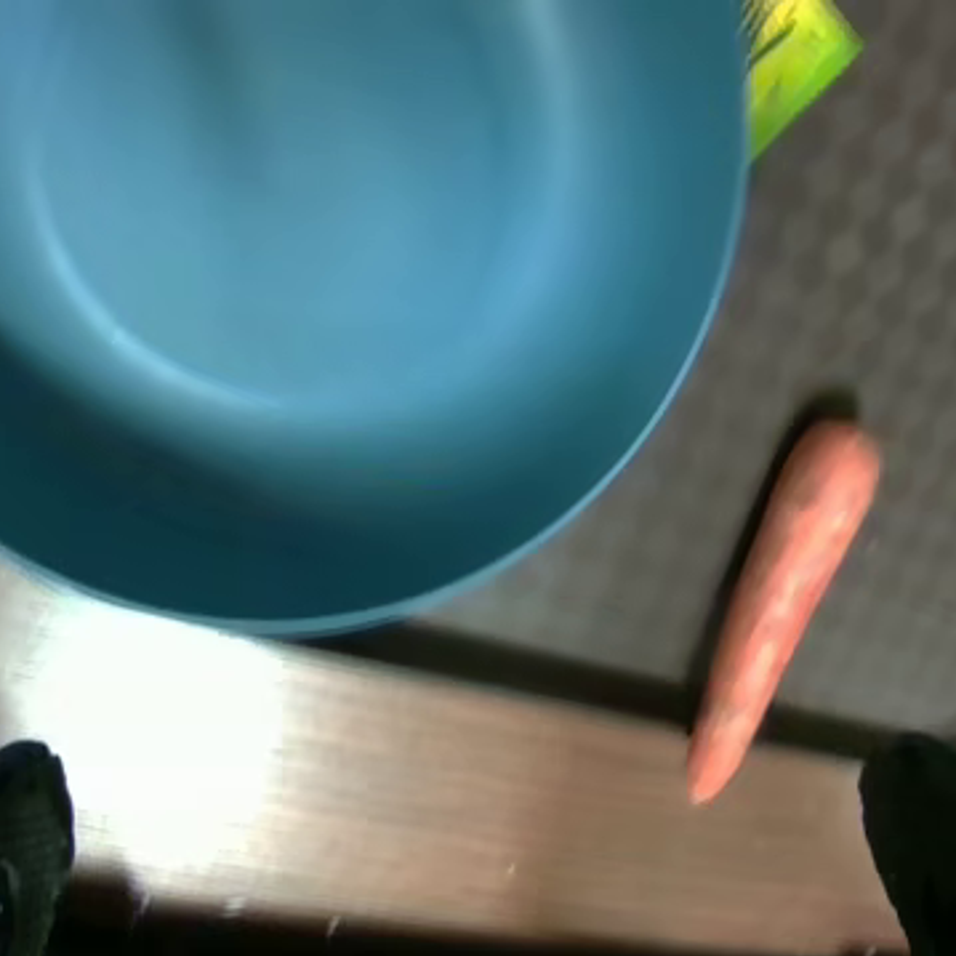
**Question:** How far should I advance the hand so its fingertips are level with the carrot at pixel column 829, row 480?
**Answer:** 0.17 m.

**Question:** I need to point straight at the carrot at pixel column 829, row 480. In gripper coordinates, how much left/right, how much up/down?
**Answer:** Right by 0.11 m; down by 0.04 m.

